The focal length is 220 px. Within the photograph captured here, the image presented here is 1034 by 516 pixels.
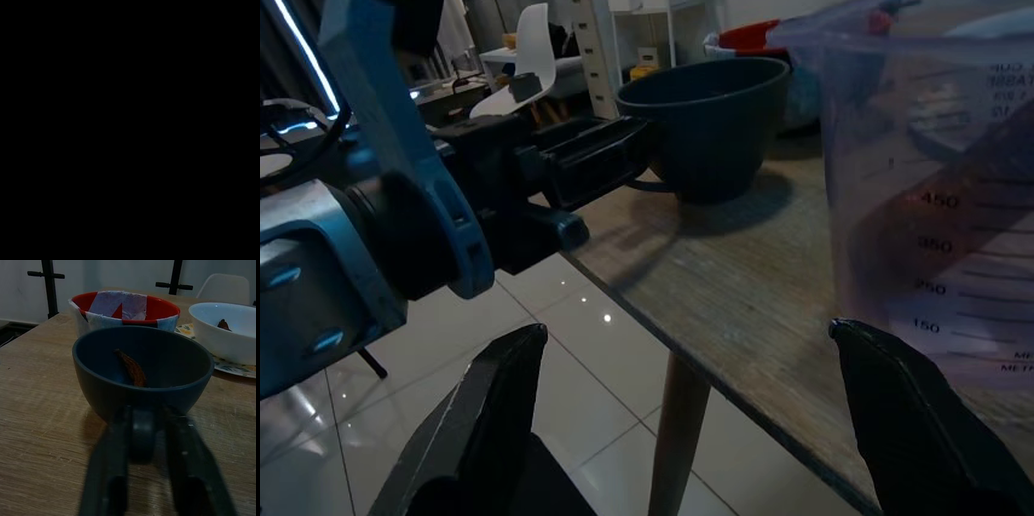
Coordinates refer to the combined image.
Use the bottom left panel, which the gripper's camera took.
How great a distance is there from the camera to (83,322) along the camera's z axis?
0.202m

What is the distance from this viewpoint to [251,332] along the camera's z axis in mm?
324

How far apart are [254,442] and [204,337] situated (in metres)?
0.141

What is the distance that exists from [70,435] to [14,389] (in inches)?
3.44

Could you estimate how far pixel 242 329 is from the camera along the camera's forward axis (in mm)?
329

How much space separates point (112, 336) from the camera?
173 mm

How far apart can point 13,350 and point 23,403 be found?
0.121 meters

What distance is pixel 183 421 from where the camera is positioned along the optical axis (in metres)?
0.084

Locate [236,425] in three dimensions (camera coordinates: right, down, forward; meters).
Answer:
(0.097, 0.033, 0.190)

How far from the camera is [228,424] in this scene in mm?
190

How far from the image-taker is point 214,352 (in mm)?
268

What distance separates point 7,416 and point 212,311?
0.305 m

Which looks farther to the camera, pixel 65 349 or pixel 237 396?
pixel 65 349

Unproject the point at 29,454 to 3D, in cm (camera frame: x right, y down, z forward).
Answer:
(-6.9, 4.6, 15.3)

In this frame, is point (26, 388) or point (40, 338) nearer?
point (26, 388)

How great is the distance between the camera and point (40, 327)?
1.166ft

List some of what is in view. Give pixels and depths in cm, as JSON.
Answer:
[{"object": "dark blue cup", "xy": [141, 374], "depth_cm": 17.7}]

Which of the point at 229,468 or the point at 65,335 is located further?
the point at 65,335
